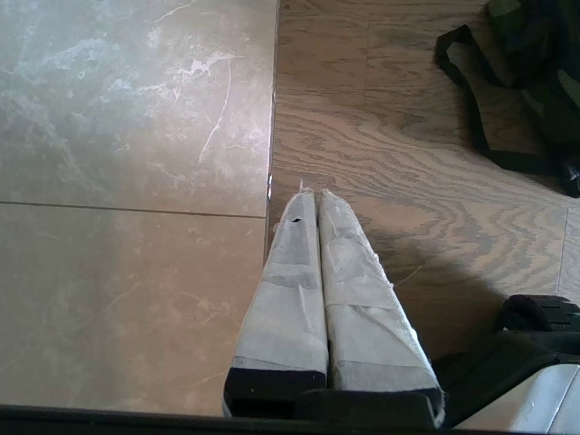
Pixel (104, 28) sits 54.6 centimetres from the camera.
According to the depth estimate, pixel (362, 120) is 55.4 centimetres from the camera.
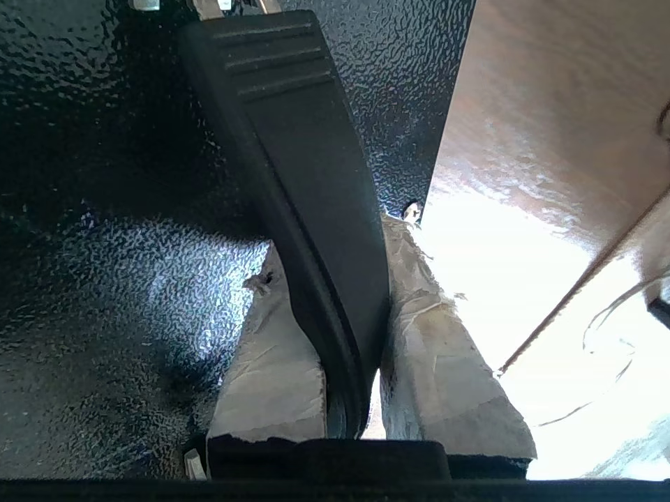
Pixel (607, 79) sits 55.4 centimetres from the camera.
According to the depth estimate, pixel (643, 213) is 75.9 centimetres from the camera.
